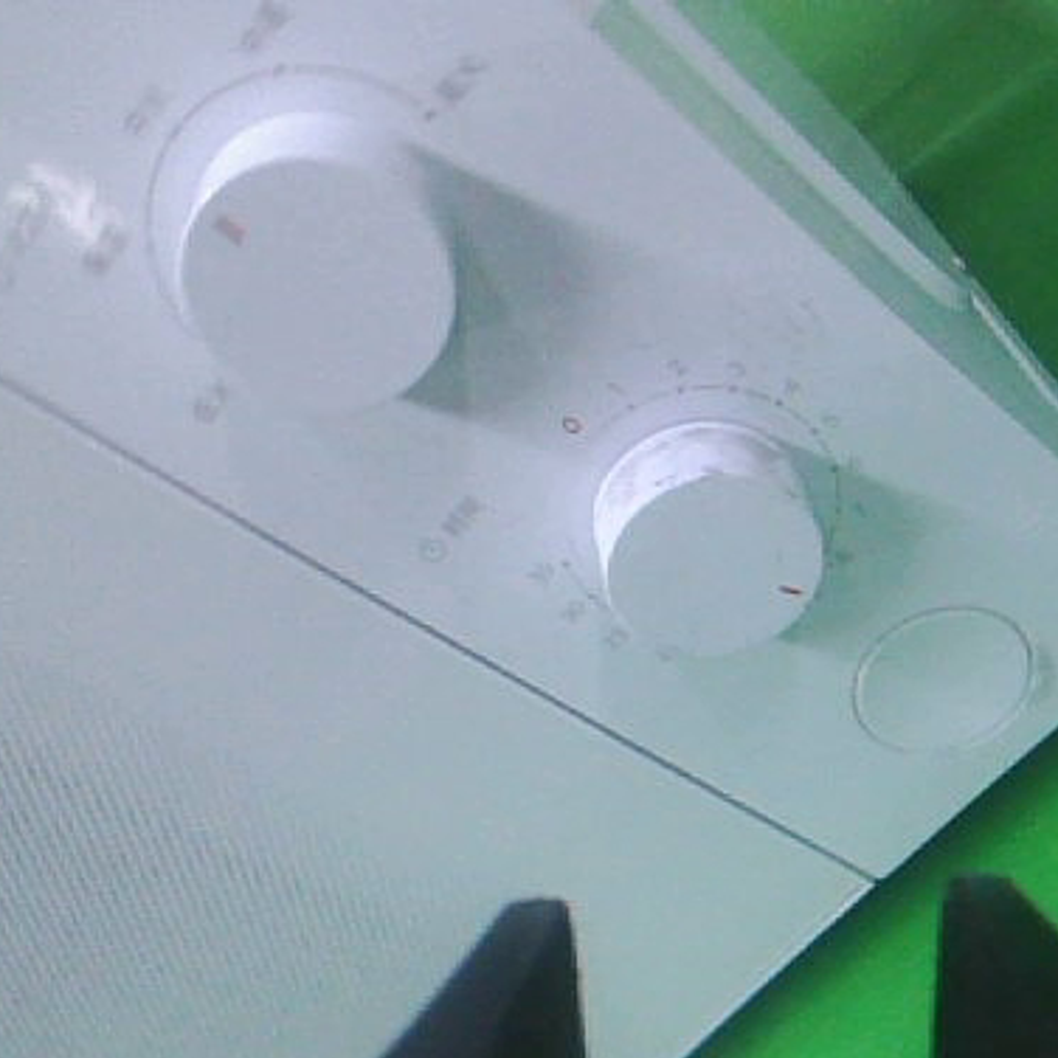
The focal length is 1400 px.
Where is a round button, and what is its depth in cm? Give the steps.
Position in the image: (938, 687)
Edges: (856, 679), (1031, 679)
Apparent size = 1031 - 856 = 175 px
Real size ≈ 3.4 cm
Distance = focal length * real size / apparent size = 1400 * 3.4 / 175 = 27.2 cm
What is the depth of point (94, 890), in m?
0.27
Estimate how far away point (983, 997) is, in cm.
9.9
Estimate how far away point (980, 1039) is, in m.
0.10
